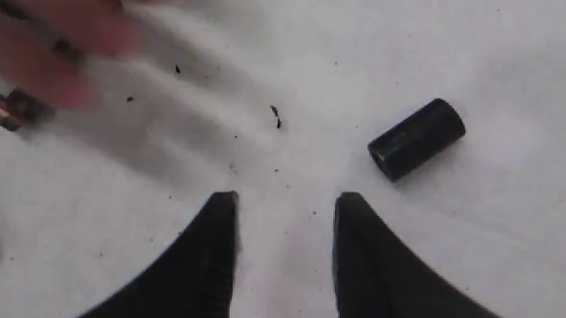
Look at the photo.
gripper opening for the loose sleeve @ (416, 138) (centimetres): 1.7
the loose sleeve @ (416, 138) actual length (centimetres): 3.5
